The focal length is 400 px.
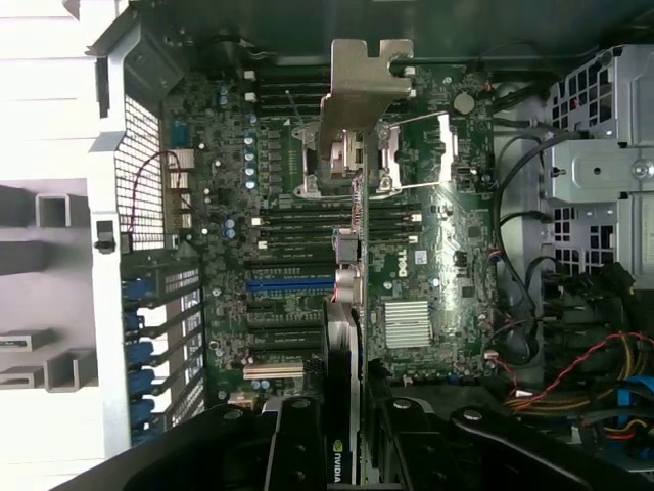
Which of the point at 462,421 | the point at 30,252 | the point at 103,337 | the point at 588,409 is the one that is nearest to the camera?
the point at 462,421

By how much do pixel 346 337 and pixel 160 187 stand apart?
0.870 ft

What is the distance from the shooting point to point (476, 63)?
38.1cm

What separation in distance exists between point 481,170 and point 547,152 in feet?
0.25

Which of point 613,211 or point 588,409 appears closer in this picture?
point 588,409

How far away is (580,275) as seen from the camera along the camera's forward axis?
1.048 ft

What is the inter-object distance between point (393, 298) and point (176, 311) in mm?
198

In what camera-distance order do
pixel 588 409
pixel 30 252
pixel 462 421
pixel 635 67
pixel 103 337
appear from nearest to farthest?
pixel 462 421
pixel 103 337
pixel 588 409
pixel 635 67
pixel 30 252

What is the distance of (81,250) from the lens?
0.40 m

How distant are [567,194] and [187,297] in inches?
12.57

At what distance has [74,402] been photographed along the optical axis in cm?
40.4

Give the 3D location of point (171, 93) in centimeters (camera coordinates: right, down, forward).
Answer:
(-14.0, -14.1, 36.1)

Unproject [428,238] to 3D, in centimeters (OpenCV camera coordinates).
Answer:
(9.9, -1.1, 39.0)

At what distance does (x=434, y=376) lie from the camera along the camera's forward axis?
0.39 m

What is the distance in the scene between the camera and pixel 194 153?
13.97 inches

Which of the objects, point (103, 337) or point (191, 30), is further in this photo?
point (191, 30)

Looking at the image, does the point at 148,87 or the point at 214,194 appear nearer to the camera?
the point at 148,87

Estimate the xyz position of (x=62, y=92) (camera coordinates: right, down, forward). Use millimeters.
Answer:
(-262, -157, 396)

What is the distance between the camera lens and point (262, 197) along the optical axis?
383mm

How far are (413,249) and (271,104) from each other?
19.3 cm

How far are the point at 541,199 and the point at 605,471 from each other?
38.2cm

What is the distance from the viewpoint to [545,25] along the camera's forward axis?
0.32 metres

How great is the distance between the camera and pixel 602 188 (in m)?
0.31
